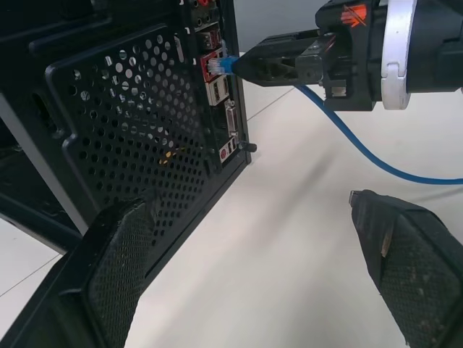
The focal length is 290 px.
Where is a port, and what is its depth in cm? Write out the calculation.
Position in the image: (218, 93)
Opposite edges: (215, 79), (220, 101)
Size in the image = sqrt((220 - 215)^2 + (101 - 79)^2) = 23 px
Physical size: about 2.0 cm
Depth = focal length * physical size / size in the image = 290 * 2.0 / 23 = 25.2 cm
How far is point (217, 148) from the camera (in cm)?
26.8
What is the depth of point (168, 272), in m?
0.23
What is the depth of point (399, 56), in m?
0.13
